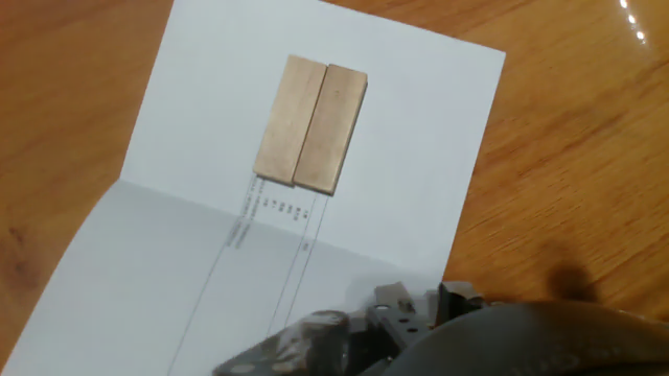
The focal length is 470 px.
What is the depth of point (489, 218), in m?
0.290
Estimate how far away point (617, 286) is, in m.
0.284
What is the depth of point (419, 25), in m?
0.301
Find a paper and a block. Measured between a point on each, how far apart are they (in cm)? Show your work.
Paper: at (212, 252), depth: about 29.2 cm
Block: at (303, 76), depth: about 28.6 cm
Offset across the image: about 12.1 cm
Depth offset = 29.2 - 28.6 = 0.6 cm
Total distance = sqrt(offset across the image^2 + depth offset^2) = sqrt(12.1^2 + 0.6^2) = 12.1 cm
